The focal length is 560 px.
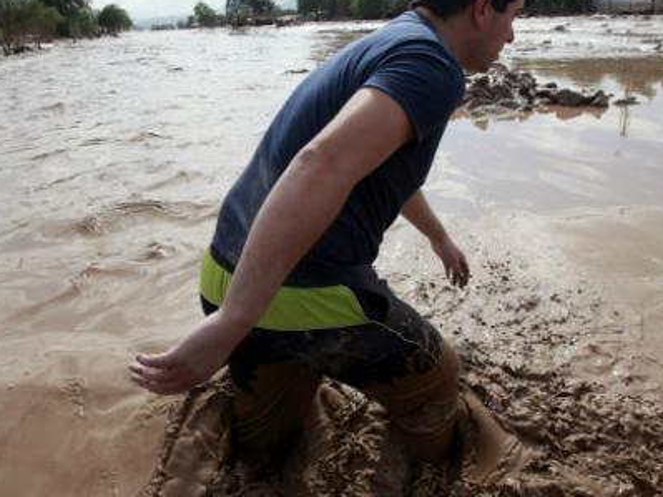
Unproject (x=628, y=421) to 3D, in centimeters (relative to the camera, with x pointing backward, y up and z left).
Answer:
(-205, -65, -111)

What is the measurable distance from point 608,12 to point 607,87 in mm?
65223

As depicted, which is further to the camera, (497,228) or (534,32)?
(534,32)

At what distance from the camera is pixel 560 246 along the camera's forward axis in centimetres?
369

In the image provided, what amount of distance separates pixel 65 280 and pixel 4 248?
87 cm

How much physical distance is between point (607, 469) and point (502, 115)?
6969 mm

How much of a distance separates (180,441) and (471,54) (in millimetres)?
1713

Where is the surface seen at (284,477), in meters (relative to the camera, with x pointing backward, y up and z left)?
(-1.95, -0.78, 0.16)

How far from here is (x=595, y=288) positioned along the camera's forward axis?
3130mm

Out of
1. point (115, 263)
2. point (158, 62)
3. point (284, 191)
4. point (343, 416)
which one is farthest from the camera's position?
point (158, 62)

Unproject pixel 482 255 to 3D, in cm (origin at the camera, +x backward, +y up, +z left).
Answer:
(-364, -4, -100)

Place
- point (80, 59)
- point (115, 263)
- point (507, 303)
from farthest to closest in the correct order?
1. point (80, 59)
2. point (115, 263)
3. point (507, 303)

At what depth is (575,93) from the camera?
841cm

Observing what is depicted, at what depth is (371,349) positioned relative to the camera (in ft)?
5.30

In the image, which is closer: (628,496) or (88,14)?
(628,496)

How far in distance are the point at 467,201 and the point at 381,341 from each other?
10.8 ft

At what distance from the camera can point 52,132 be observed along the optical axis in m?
8.30

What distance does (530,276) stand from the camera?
3306mm

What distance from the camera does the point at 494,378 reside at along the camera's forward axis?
2.37 metres

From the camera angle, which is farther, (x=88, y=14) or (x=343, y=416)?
(x=88, y=14)

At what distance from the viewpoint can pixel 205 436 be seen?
2177mm

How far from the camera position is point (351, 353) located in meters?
1.61

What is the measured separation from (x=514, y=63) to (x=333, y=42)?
16.6 m
